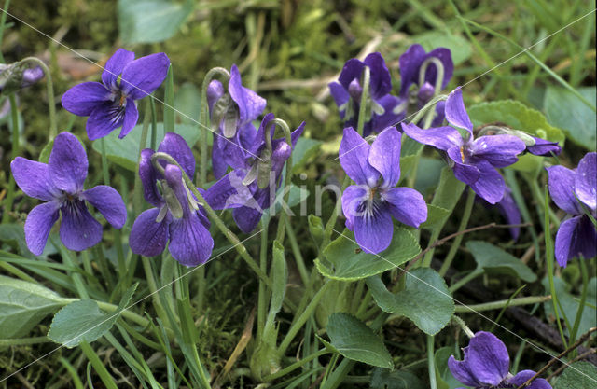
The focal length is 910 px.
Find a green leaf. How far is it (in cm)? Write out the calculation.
Location: (133, 140)
Endpoints: (98, 152), (199, 130)
Size in the image = √((199 − 98)² + (152 − 130)²) = 103 px
True size ≈ 2.0 cm
Distance from the camera = focal length × true size ÷ size in the image = 910 × 2.0 ÷ 103 = 17.7 cm
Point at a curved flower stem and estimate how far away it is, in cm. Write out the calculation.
Location: (215, 218)
Endpoints: (159, 152), (270, 287)
Size in the image = √((270 − 159)² + (287 − 152)²) = 175 px
True size ≈ 3.0 cm
Distance from the camera = focal length × true size ÷ size in the image = 910 × 3.0 ÷ 175 = 15.6 cm
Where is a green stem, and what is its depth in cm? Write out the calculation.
Location: (261, 284)
Endpoints: (257, 341), (265, 218)
Size in the image = √((265 − 257)² + (341 − 218)²) = 123 px
True size ≈ 2.2 cm
Distance from the camera = focal length × true size ÷ size in the image = 910 × 2.2 ÷ 123 = 16.3 cm
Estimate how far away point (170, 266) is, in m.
0.159
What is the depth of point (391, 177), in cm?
15.1
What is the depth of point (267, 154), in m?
0.153
